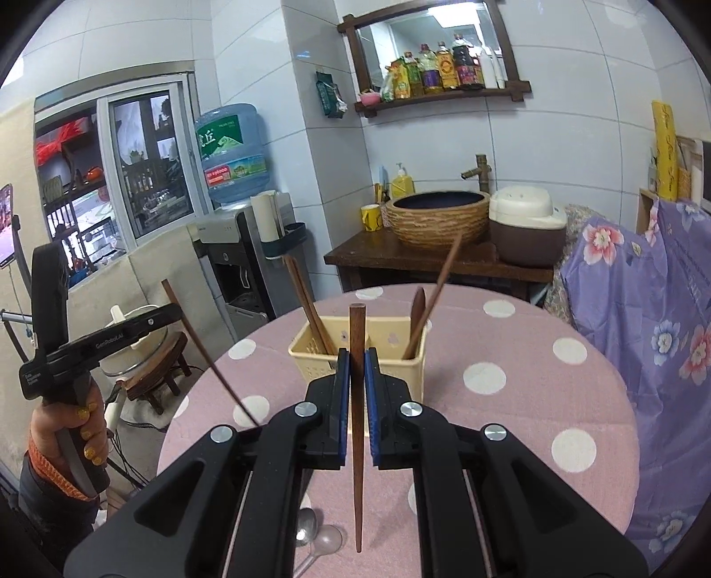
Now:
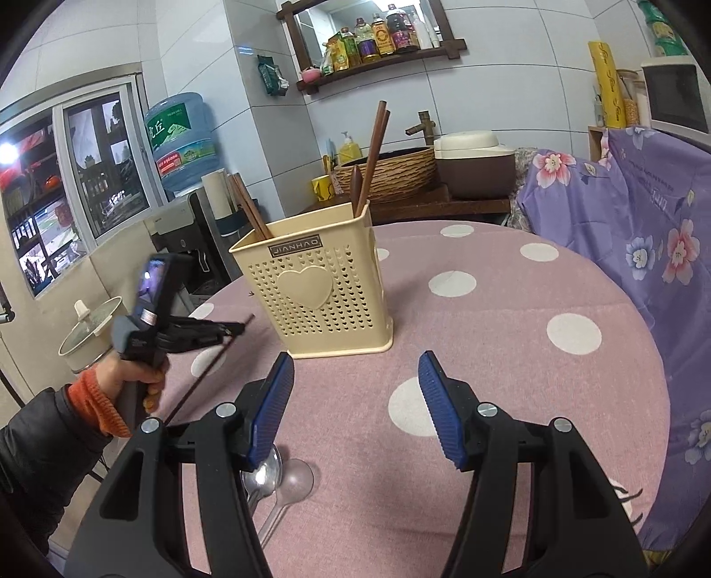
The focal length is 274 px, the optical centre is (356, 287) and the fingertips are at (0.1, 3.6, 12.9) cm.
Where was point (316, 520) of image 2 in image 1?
[338, 568]
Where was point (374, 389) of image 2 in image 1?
[399, 475]
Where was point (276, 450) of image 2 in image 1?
[315, 516]
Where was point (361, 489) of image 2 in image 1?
[376, 552]
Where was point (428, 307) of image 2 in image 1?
[458, 402]
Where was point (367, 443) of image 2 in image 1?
[386, 520]
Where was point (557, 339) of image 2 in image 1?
[557, 455]
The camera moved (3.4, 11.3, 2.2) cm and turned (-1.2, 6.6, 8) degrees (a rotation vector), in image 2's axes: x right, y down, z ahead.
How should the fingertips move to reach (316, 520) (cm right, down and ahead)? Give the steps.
In image 1: (338, 568)
Lens distortion: too large to triangulate
Depth ≈ 15.1 cm
Right of the camera ≈ -3.1 cm
Down from the camera ≈ 18.0 cm
Offset = (right, down, depth) - fingertips = (-3.1, 18.0, 15.1) - (0.1, 3.6, 12.9) = (-3.2, 14.4, 2.2) cm
Between the fingers? no
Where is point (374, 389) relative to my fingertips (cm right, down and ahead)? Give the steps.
In image 1: (399, 475)
Lens distortion: too large to triangulate
Depth ≈ 25.7 cm
Right of the camera ≈ 1.8 cm
Down from the camera ≈ 10.1 cm
Offset = (right, down, depth) - fingertips = (1.8, 10.1, 25.7) - (0.1, 3.6, 12.9) = (1.7, 6.5, 12.8) cm
Between the fingers? no
